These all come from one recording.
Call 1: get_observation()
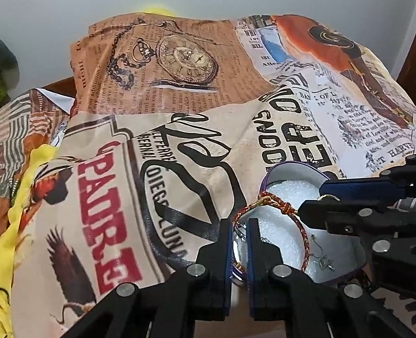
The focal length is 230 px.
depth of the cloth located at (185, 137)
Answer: 253 millimetres.
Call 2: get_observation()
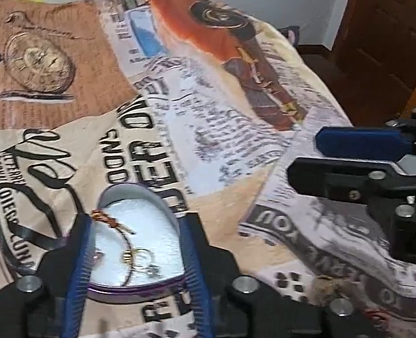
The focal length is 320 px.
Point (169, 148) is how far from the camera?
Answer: 351 millimetres.
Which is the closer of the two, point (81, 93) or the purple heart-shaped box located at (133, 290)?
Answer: The purple heart-shaped box located at (133, 290).
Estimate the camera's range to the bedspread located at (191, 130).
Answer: 381 millimetres.
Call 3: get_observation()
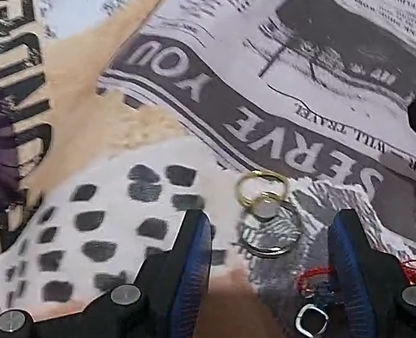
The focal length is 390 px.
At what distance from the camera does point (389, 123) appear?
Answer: 156 millimetres.
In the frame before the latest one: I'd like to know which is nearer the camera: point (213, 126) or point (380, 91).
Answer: Point (213, 126).
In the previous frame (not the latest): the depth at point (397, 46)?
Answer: 1627 millimetres.
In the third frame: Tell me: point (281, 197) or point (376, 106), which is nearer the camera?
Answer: Point (281, 197).
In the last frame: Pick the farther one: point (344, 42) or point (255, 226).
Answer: Point (344, 42).
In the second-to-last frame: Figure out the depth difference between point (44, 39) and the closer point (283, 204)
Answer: 197 millimetres.
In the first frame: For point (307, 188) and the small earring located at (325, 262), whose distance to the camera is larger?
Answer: Point (307, 188).
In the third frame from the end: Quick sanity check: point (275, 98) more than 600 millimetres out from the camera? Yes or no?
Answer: No.
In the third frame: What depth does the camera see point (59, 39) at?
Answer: 206 millimetres.
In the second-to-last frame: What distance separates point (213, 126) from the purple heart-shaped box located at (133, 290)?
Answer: 230 millimetres.
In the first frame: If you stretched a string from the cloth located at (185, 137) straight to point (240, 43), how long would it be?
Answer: 415 millimetres.
